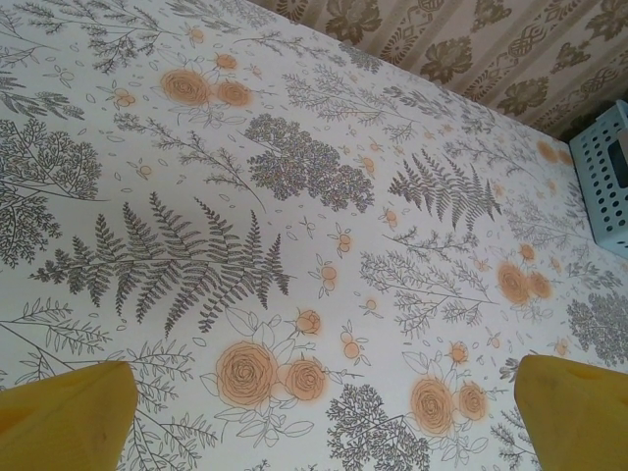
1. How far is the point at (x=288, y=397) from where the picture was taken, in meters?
around 0.249 meters
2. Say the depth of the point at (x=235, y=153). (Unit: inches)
around 12.4 inches
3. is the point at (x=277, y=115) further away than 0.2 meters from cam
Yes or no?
yes
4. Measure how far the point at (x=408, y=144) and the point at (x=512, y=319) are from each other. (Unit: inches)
around 8.2 inches
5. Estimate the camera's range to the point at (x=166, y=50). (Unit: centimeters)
around 33.2 centimeters
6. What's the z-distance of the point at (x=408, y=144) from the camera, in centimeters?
around 41.8 centimeters
